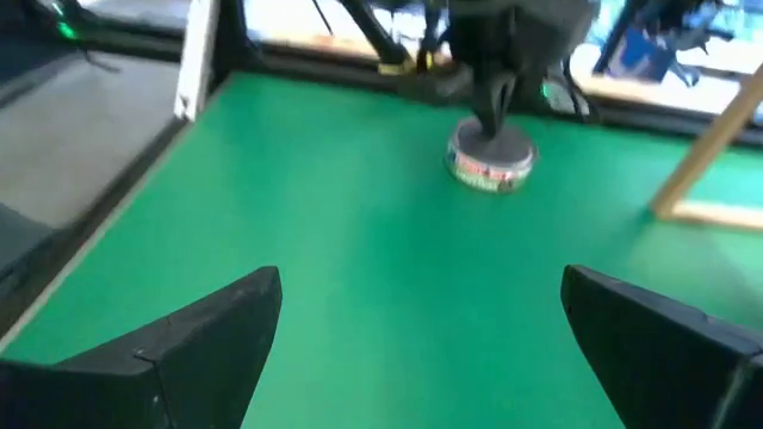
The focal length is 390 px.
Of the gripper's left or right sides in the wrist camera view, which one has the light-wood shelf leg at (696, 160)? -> right
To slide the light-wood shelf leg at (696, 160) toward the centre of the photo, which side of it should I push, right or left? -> right
